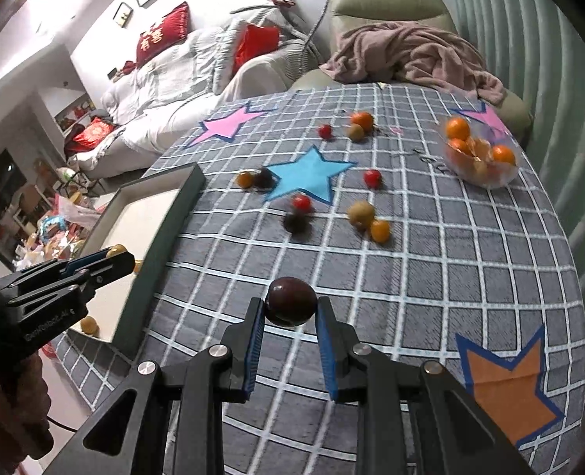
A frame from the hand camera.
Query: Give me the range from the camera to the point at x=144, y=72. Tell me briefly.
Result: 148.5 cm or so.
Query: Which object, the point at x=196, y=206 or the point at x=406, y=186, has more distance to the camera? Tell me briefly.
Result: I'd go with the point at x=196, y=206.
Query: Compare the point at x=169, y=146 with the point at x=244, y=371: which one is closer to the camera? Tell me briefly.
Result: The point at x=244, y=371 is nearer the lens.
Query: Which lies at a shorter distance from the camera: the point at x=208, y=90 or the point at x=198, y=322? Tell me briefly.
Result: The point at x=198, y=322 is closest.
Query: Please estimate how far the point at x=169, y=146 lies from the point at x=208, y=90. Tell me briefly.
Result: It's about 42.2 cm.
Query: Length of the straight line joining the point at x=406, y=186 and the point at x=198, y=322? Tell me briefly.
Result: About 26.6 cm.
